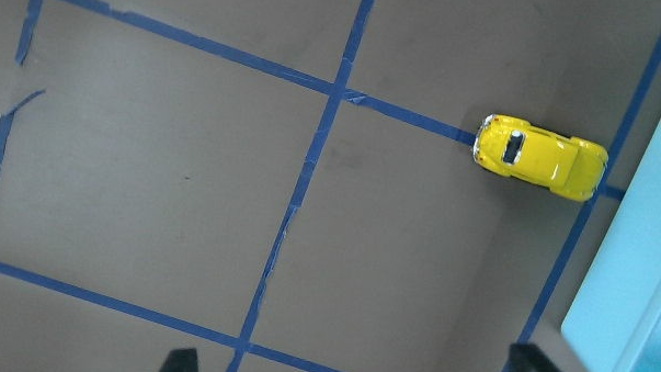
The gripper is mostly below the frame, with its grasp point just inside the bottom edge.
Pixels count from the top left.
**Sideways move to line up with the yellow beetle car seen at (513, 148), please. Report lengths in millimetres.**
Just about 142 mm to the right.

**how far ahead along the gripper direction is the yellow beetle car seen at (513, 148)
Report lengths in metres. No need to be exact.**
About 0.24 m.

